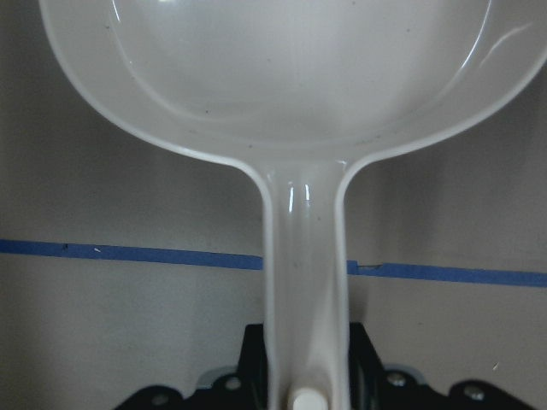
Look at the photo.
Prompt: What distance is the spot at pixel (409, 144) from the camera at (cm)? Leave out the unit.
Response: 20.6

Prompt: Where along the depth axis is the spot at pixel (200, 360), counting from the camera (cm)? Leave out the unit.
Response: 28.1

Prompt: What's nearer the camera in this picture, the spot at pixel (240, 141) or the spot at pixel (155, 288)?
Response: spot at pixel (240, 141)

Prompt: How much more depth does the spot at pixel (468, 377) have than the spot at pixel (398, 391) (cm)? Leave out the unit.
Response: 15.4

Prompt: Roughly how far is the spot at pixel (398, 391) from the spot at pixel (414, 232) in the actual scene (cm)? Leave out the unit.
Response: 14.5

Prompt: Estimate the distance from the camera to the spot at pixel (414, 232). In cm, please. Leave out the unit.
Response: 24.9

